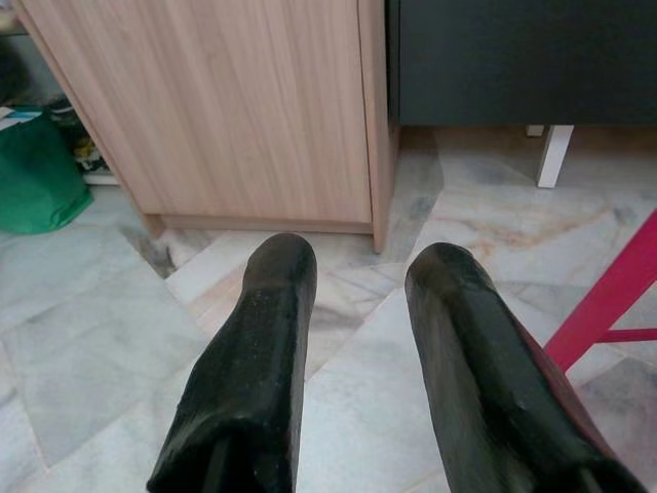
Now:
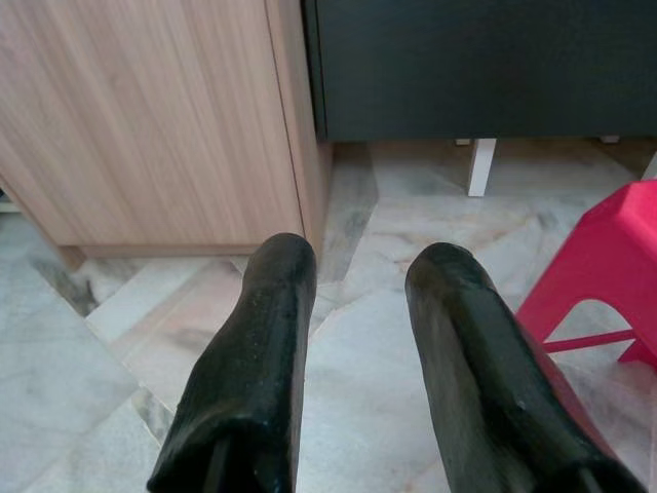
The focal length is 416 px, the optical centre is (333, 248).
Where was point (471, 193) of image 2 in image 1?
[541, 184]
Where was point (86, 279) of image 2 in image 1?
[166, 246]
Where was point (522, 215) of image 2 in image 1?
[595, 208]
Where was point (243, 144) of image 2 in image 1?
[322, 121]
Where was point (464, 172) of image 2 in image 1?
[535, 163]
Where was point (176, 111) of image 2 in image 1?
[262, 88]
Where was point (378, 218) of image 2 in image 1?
[443, 204]
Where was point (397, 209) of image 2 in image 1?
[463, 196]
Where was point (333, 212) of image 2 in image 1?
[398, 196]
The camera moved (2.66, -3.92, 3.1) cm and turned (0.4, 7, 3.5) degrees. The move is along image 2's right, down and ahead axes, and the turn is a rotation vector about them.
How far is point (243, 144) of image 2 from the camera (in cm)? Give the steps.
Same point in image 1: (322, 121)
Lens distortion: small
With the camera's turn undone = (322, 121) rotated by (-0.4, -7, -3.5) degrees = (263, 125)
Parallax in x = 263 - 243 = 20 px
Pixels from centre = 263 - 333 = -70 px
Depth = (focal length * move right - pixels from centre * move ahead) / parallax = (416 * 2.66 - (-70) * 3.1) / 20 = (1106.56 - (-217)) / 20 = 1323.56 / 20 = 66.2 cm
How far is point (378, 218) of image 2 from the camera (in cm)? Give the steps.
Same point in image 1: (443, 204)
Lens distortion: small
With the camera's turn undone = (443, 204) rotated by (-0.4, -7, -3.5) degrees = (387, 203)
Parallax in y = 203 - 218 = -15 px
Pixels from centre = 203 - 248 = -45 px
Depth = (focal length * move down - pixels from centre * move ahead) / parallax = (416 * (-3.92) - (-45) * 3.1) / (-15) = (-1630.72 - (-139.5)) / (-15) = -1491.22 / (-15) = 99.4 cm
